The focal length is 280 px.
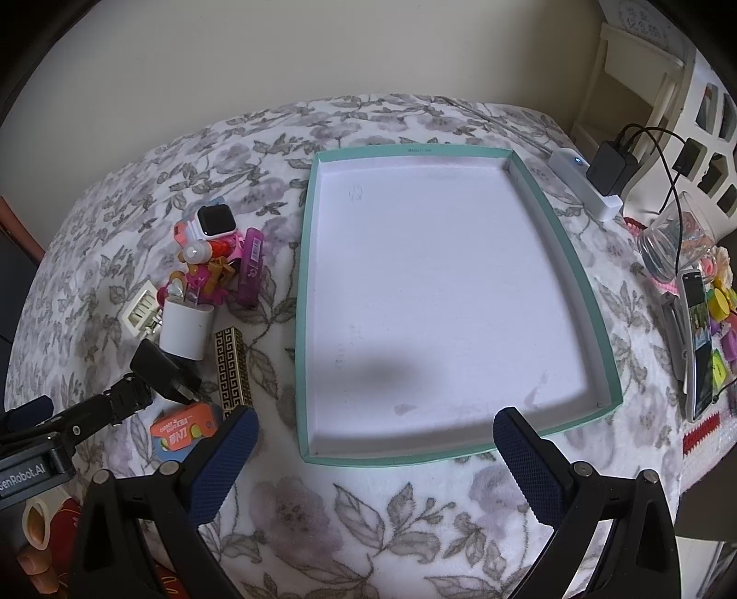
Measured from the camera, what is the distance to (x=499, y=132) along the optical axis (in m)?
0.33

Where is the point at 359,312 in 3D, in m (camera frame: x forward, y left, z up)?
(0.216, 0.011, 0.009)

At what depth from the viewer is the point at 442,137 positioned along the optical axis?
31.8 centimetres

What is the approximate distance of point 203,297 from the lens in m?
0.20

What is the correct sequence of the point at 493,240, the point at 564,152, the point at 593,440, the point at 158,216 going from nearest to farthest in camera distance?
the point at 593,440
the point at 493,240
the point at 564,152
the point at 158,216

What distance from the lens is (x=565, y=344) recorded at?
195 millimetres

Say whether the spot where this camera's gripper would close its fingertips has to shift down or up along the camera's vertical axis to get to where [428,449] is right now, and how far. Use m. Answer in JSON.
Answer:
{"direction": "down", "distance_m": 0.047}

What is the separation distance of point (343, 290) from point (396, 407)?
0.10m

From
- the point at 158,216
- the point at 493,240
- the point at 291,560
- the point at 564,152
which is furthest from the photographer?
the point at 158,216

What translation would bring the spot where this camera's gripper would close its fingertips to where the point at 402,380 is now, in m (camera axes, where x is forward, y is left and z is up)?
(0.064, -0.019, -0.002)

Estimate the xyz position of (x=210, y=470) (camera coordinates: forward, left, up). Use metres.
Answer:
(0.066, 0.049, -0.044)

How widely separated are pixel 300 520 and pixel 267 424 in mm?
75

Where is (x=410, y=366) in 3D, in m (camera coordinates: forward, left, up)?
(0.197, -0.026, -0.029)

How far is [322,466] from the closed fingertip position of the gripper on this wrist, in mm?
83

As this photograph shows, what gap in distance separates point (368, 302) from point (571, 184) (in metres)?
0.32

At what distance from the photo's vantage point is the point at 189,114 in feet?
1.25

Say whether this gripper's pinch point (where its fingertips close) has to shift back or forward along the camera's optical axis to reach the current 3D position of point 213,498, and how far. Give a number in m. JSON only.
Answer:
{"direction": "back", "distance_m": 0.065}

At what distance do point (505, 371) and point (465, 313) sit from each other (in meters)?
0.05

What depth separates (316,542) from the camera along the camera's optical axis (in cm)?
15.0

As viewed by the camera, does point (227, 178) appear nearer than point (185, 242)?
No

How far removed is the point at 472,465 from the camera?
0.552ft

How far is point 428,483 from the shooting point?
16.6 cm

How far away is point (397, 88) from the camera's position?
37.9cm

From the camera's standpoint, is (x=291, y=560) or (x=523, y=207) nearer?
(x=291, y=560)

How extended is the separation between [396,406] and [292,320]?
0.10m

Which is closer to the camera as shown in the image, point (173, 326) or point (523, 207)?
point (173, 326)

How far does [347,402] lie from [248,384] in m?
0.08
